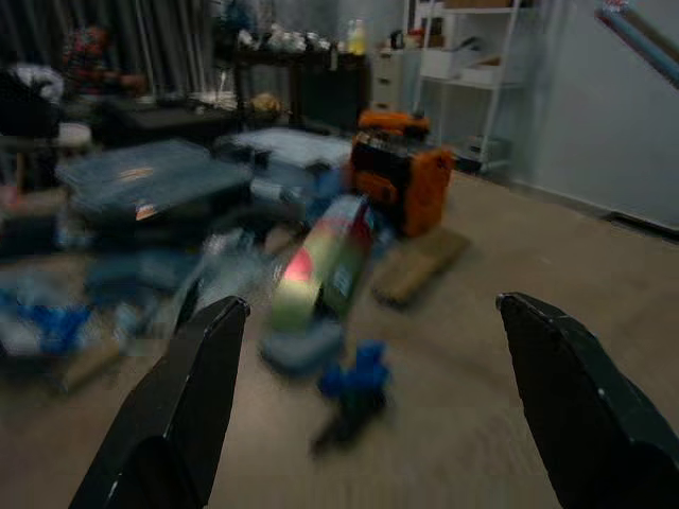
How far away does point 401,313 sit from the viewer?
0.979 ft

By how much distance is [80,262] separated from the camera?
0.318m

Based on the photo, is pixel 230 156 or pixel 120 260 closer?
pixel 120 260

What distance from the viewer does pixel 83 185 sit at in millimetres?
402

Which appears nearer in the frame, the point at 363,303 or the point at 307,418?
the point at 307,418

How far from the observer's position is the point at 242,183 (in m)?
0.409

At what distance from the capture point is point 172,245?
0.316m

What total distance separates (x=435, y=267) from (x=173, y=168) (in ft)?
0.910

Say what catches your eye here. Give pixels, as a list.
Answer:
- pale grey wall [595, 117]

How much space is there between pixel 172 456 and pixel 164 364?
0.016 meters

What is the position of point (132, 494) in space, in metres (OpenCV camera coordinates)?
(-0.030, 0.034, 0.060)

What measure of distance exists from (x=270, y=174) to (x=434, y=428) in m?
0.309

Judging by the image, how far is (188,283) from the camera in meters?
0.303

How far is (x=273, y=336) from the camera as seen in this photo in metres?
0.263

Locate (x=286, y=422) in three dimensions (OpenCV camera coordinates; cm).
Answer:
(-2.9, 8.6, 21.8)

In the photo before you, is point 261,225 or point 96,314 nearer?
point 96,314

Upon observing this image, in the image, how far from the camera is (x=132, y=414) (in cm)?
6.6
